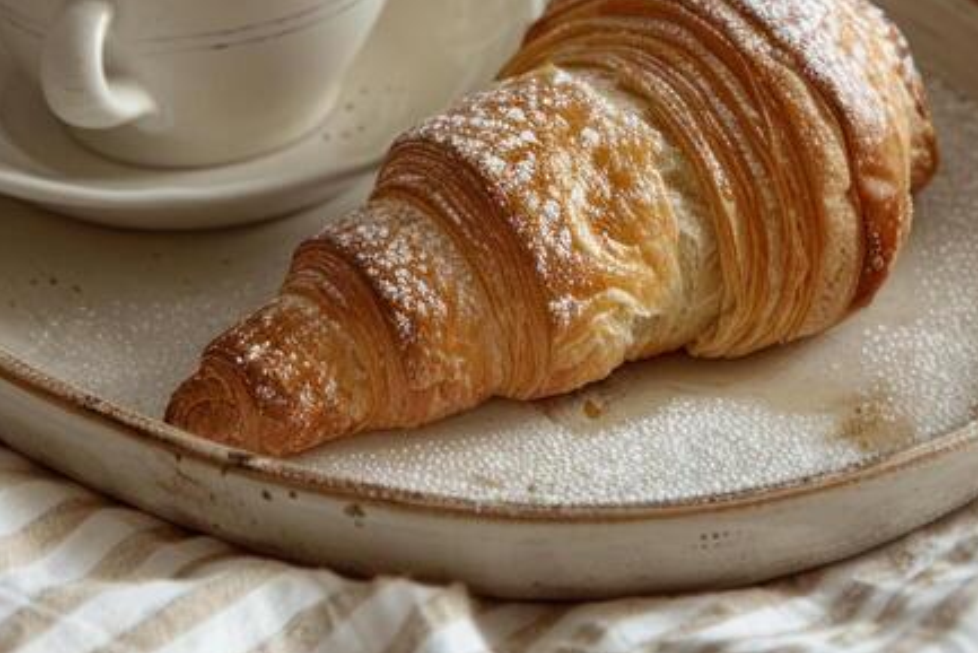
**Longest visible extent of the croissant at <601, 206> in cm?**
roughly 15.1 centimeters

**The white saucer at <32, 157> is how far from the camera in cm?**
roughly 73.9 centimeters

